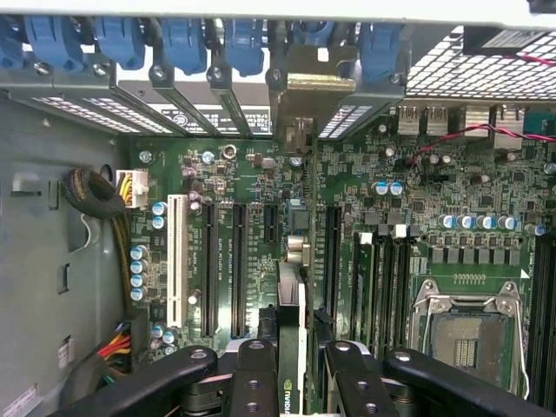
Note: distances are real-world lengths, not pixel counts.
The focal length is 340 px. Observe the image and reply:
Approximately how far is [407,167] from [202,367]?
17.7 cm

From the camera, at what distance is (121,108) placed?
151 millimetres

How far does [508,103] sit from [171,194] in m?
0.211

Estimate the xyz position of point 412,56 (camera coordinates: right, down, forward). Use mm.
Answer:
(52, -61, 131)

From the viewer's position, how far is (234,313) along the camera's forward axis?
23.2 cm

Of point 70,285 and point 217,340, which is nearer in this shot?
point 70,285

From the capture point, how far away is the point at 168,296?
0.220 meters

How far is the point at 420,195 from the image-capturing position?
8.98 inches

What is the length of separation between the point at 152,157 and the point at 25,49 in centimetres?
11.5

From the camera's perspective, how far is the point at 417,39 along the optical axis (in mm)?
116

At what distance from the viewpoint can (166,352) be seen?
0.232 metres

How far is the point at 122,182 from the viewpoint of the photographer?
0.203 meters

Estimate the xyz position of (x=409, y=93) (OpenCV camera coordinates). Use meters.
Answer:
(0.072, -0.065, 0.184)

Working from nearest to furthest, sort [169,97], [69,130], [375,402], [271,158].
[375,402] < [169,97] < [69,130] < [271,158]

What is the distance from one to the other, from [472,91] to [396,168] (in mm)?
64

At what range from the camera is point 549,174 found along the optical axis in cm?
22.7

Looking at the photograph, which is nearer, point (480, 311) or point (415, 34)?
point (415, 34)

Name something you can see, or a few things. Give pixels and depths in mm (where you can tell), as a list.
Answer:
- gpu [293,301]
- motherboard [417,216]: 229 mm
